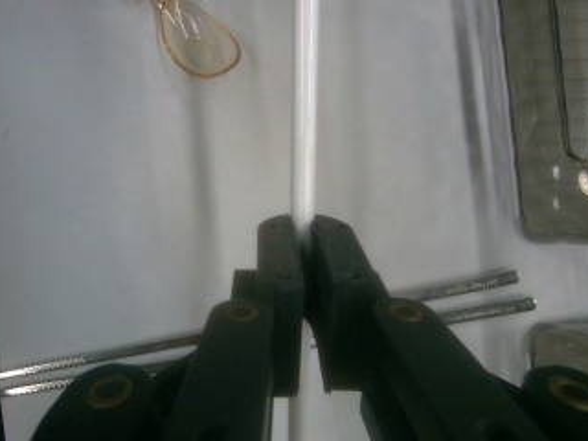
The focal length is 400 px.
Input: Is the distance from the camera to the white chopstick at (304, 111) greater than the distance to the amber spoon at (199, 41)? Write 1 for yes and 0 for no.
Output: 0
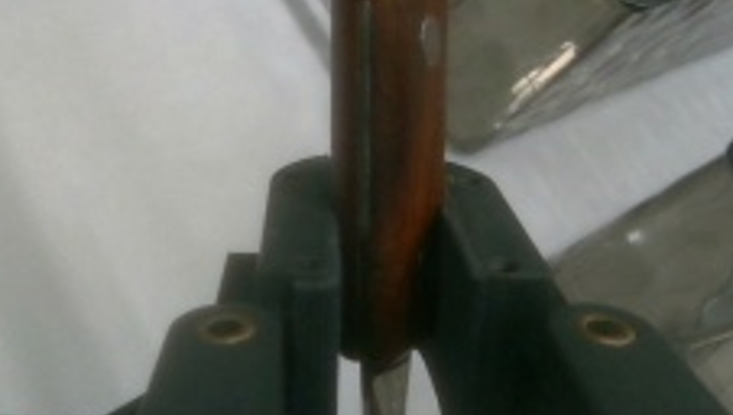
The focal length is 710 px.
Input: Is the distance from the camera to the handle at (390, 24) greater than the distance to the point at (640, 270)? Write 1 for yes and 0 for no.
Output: 0
